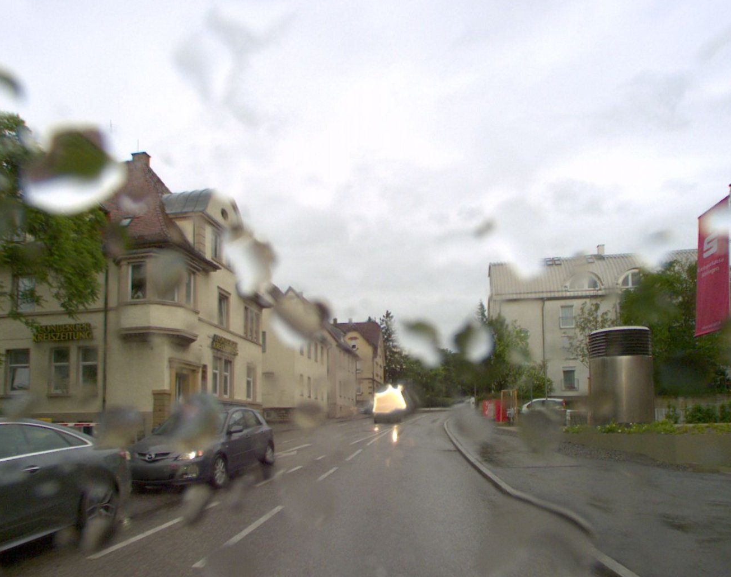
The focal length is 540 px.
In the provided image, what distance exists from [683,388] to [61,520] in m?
47.2

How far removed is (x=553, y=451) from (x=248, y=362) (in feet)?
64.7

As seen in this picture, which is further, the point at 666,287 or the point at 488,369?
the point at 488,369

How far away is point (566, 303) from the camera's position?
50.4m

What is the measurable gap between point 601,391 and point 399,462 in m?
7.49

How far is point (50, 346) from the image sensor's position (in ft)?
74.3

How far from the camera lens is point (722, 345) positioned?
40.4 metres

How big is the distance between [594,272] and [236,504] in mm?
49996

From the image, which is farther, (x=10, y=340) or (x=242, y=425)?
(x=10, y=340)

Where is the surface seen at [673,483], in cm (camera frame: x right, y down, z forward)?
(522, 326, 904)

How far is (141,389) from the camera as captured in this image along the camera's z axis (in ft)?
70.3

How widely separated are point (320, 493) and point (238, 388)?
2115cm

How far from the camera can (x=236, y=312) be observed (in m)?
29.2

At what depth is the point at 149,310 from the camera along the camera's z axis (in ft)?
70.7

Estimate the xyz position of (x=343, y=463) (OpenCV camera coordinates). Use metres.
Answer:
(-0.55, 4.16, 12.58)

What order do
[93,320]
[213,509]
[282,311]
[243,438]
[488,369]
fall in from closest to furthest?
[213,509] → [243,438] → [93,320] → [282,311] → [488,369]

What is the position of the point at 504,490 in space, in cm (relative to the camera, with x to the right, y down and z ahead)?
(226, 325, 858)

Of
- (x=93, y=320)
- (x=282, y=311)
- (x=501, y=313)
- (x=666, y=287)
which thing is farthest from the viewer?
(x=501, y=313)

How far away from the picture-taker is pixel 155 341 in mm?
21805

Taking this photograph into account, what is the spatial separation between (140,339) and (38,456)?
694 inches

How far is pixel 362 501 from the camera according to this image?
7.65 meters

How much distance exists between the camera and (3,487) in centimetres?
456

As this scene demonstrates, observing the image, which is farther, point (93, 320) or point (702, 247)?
point (93, 320)
